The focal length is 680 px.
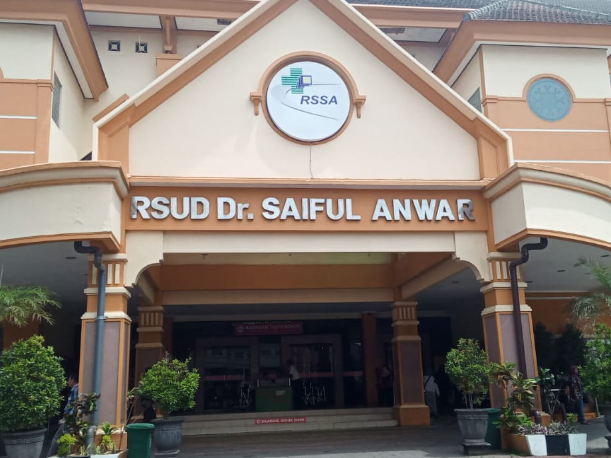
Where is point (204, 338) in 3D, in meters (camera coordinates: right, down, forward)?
(-3.17, 3.43, 21.43)

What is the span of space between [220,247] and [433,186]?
4.24 meters

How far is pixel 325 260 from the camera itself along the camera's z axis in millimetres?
18079

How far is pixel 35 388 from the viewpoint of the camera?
1011 cm

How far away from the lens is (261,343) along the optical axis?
21.9 meters

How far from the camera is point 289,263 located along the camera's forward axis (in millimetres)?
18362

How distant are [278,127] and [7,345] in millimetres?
9024

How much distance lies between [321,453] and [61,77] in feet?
40.2

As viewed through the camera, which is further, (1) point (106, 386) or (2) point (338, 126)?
(2) point (338, 126)

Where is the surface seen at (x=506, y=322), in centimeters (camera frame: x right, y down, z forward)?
(377, 174, 1265)

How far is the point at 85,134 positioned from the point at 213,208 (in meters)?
10.1

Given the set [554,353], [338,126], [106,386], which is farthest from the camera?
[554,353]

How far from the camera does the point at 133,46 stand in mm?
21390

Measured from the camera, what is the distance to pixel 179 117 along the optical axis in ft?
43.2

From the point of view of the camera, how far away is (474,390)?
11.9 metres

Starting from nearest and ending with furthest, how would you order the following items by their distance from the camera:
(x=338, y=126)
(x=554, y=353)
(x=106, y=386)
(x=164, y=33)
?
(x=106, y=386) < (x=338, y=126) < (x=554, y=353) < (x=164, y=33)

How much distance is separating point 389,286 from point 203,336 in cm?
633

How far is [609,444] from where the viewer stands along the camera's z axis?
462 inches

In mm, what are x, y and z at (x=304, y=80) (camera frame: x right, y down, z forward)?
(-25, -2984, 13748)

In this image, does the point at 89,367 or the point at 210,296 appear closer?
the point at 89,367

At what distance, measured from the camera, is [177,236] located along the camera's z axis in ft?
41.0

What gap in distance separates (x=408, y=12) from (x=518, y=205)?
11362 mm

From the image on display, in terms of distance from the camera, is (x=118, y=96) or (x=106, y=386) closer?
(x=106, y=386)
